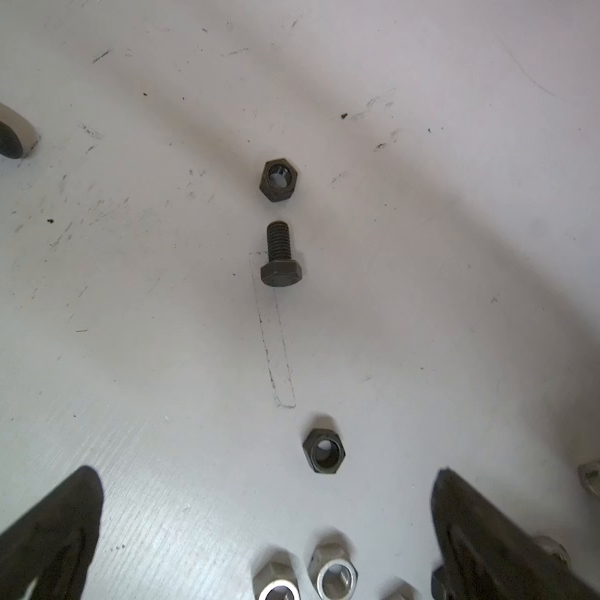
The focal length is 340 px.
- Can you say whether the gripper must move left to come in line with the black nut at x=323, y=446, which is not moving?
A. No
B. Yes
- A. No
- Is the distance from the gripper's pointing line to the stubby black bolt at x=283, y=269 more than 42 mm?
A. No
B. Yes
- A. No
- Does a 200 mm forward stroke of the gripper carry the fingertips past the black nut at x=323, y=446?
A. No
B. Yes
- B. Yes
